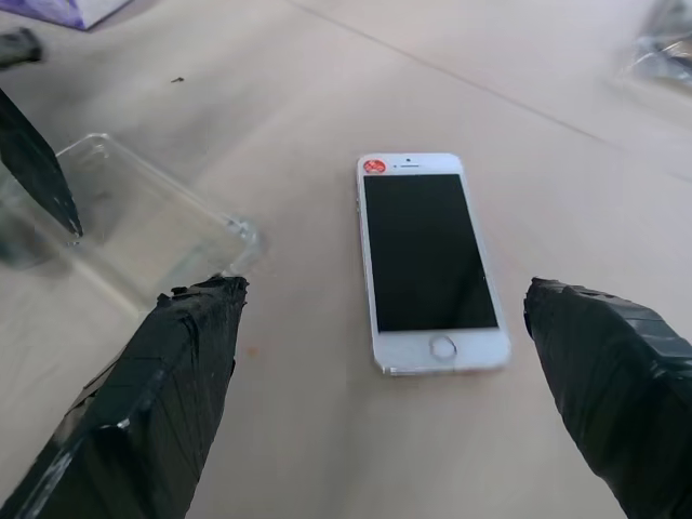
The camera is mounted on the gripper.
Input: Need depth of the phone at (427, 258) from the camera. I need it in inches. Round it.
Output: 8 inches.
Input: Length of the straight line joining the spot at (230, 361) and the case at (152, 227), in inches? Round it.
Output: 5 inches.
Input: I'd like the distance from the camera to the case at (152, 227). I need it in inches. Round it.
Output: 8 inches.
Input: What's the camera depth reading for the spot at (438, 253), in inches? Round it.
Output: 8 inches.
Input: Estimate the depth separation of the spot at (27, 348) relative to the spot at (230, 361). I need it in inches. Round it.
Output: 3 inches.
